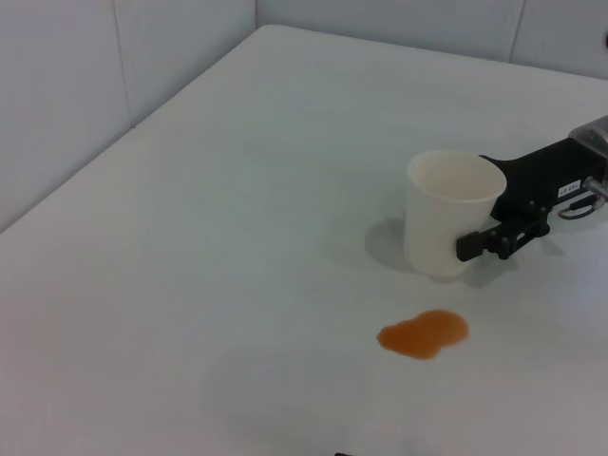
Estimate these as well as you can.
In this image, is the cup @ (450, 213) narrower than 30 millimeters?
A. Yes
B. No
B.
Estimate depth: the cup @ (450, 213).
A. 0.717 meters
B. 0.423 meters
B.
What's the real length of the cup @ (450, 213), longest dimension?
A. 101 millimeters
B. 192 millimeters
A.
